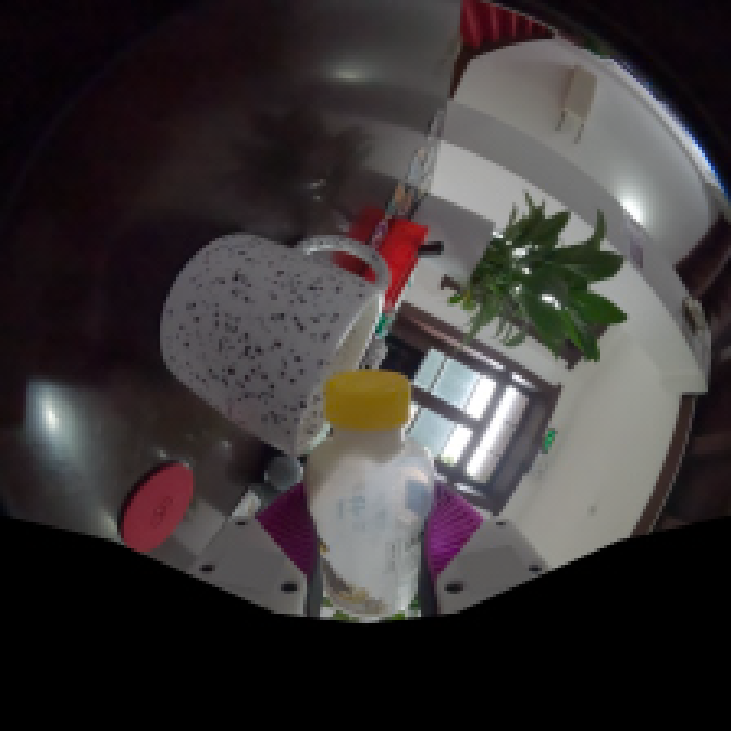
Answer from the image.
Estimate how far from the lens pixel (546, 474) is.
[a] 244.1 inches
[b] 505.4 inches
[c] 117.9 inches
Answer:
[c]
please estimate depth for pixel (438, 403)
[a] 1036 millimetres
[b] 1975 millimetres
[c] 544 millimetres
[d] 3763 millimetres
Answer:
[d]
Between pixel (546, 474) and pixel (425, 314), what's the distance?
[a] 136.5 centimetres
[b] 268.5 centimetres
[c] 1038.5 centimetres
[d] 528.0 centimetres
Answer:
[b]
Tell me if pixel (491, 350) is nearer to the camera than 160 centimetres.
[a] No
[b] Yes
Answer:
[a]
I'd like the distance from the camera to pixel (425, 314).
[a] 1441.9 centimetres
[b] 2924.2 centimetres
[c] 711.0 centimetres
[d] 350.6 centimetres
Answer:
[d]
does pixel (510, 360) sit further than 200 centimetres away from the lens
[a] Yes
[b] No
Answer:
[a]
